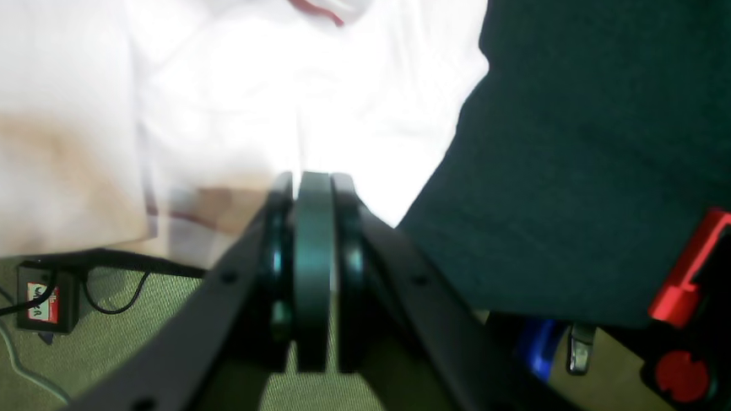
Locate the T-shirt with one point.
(35,65)
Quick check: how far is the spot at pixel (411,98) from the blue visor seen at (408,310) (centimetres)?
Not in view
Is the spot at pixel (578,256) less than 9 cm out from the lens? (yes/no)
No
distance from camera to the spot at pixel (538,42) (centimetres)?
17.4 cm
